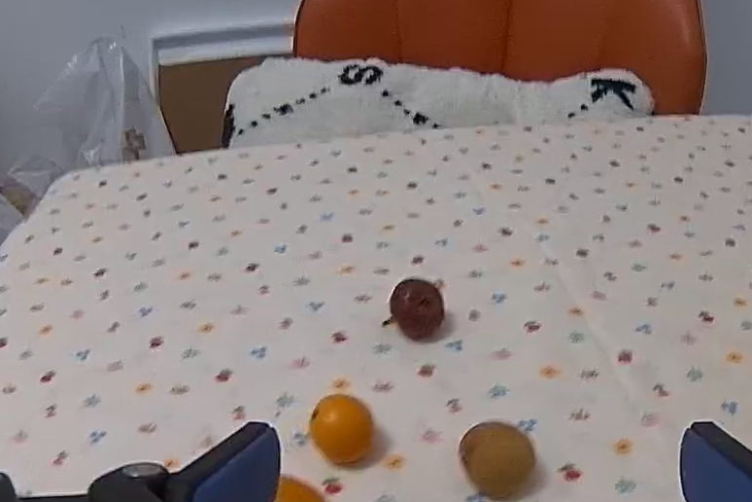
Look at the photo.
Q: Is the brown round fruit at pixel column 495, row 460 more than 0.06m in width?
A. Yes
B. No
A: B
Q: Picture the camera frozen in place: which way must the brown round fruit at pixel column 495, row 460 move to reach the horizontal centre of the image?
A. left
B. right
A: A
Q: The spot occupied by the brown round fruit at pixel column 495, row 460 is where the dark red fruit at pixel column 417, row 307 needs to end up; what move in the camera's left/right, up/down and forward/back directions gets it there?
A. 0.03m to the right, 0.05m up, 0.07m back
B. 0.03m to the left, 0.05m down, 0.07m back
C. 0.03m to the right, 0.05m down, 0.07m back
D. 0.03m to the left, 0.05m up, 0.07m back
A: C
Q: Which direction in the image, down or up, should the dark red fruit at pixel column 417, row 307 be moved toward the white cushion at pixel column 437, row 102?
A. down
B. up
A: B
